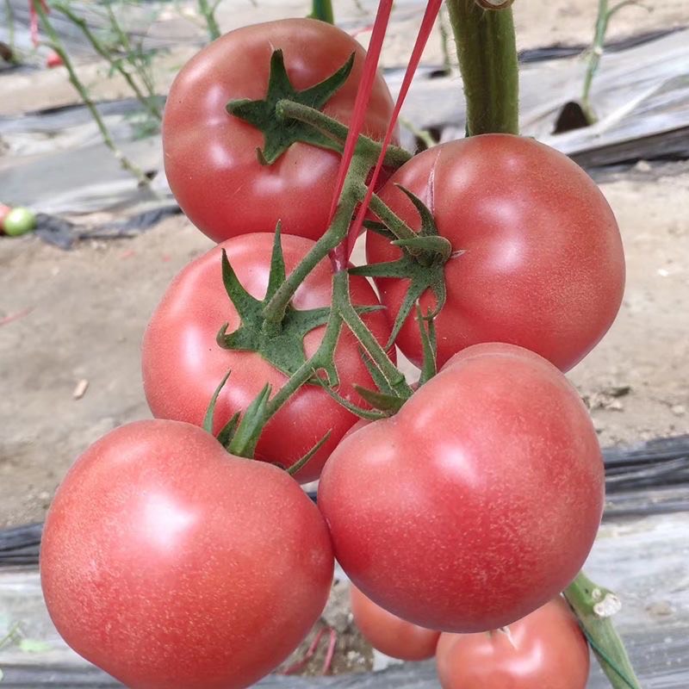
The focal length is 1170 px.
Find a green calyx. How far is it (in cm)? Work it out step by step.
Pixel: (264, 330)
Edges: (223, 251), (304, 361)
Span in pixels = √((304 − 223)² + (361 − 251)²) = 137 px
True span ≈ 4.1 cm
Depth = focal length × true span ÷ span in pixels = 1170 × 4.1 ÷ 137 = 35.0 cm
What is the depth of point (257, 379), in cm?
34.4
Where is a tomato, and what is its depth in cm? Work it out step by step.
Pixel: (468, 493)
Edges: (367, 594), (574, 390)
Span in pixels = √((574 − 367)² + (594 − 390)²) = 291 px
True span ≈ 7.8 cm
Depth = focal length × true span ÷ span in pixels = 1170 × 7.8 ÷ 291 = 31.4 cm
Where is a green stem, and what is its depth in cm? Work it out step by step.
Pixel: (325, 238)
Edges: (272, 321), (372, 158)
Span in pixels = √((372 − 272)² + (321 − 158)²) = 191 px
True span ≈ 5.6 cm
Depth = focal length × true span ÷ span in pixels = 1170 × 5.6 ÷ 191 = 34.3 cm
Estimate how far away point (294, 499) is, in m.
0.322
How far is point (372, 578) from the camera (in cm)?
32.0
